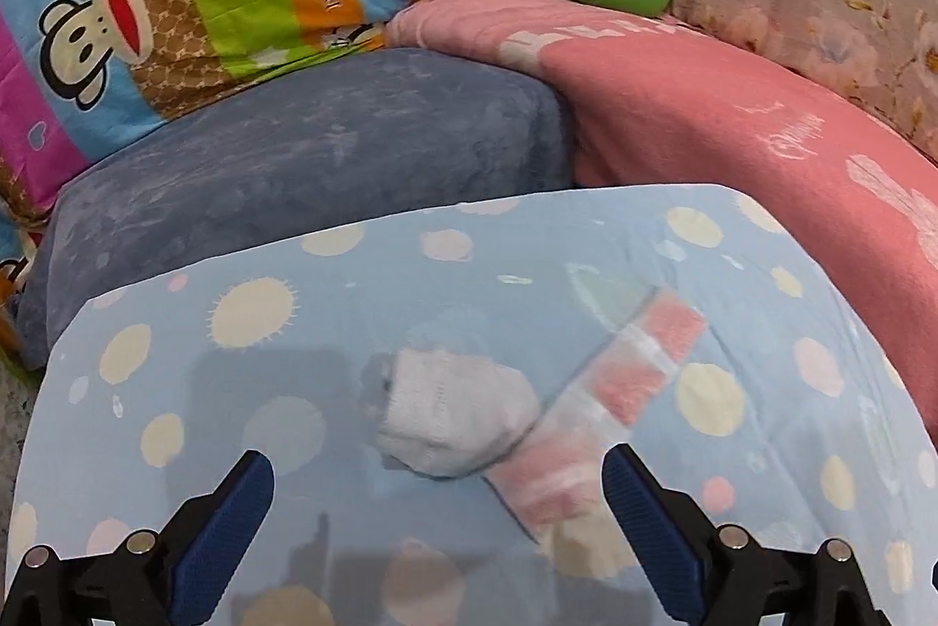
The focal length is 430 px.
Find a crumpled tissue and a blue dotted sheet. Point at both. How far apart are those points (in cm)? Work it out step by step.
Crumpled tissue: at (457, 418), depth ≈ 16.4 cm
Blue dotted sheet: at (363, 292), depth ≈ 26.4 cm
Gap across the image ≈ 7.8 cm
Depth gap = 26.4 - 16.4 = 10.0 cm
Straight-line distance = sqrt(gap across the image^2 + depth gap^2) = sqrt(7.8^2 + 10.0^2) = 12.7 cm
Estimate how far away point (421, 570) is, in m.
0.158
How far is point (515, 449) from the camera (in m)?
0.175
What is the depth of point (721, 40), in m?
0.711
